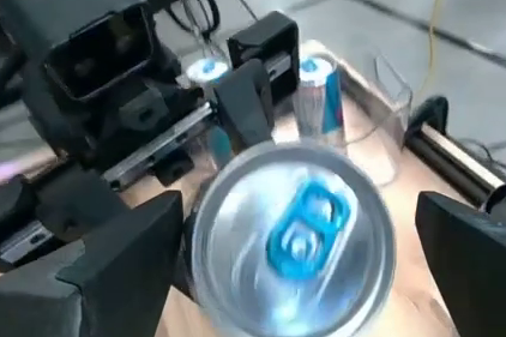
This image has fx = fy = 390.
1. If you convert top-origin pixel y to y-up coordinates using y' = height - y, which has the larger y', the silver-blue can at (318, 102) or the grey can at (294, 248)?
The silver-blue can
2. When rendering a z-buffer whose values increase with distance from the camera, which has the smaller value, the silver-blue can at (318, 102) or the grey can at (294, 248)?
The grey can
